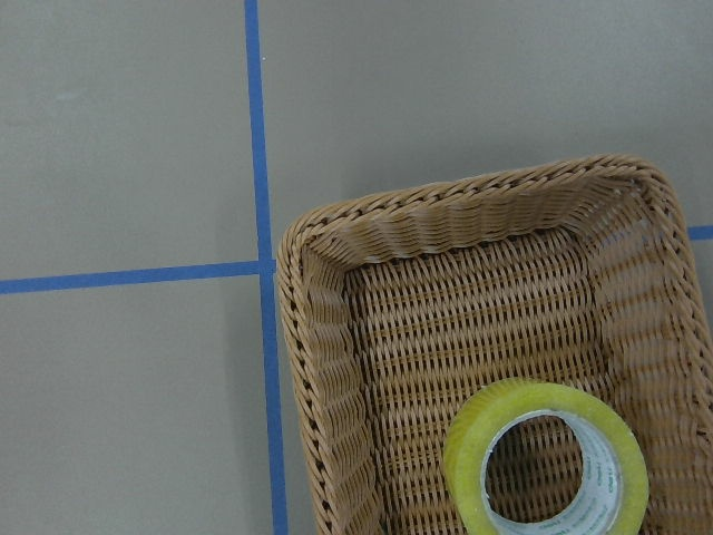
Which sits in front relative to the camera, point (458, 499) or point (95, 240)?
Point (458, 499)
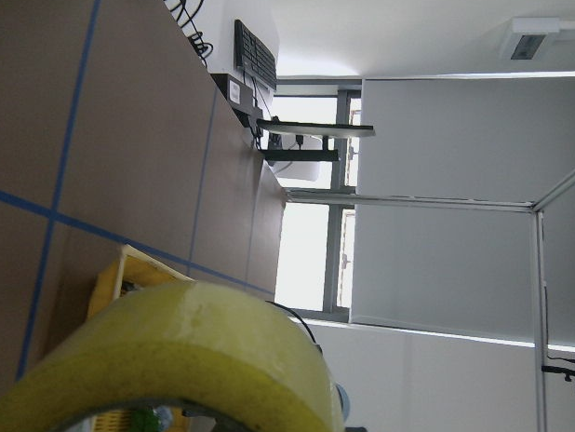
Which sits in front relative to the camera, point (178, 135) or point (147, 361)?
Point (147, 361)
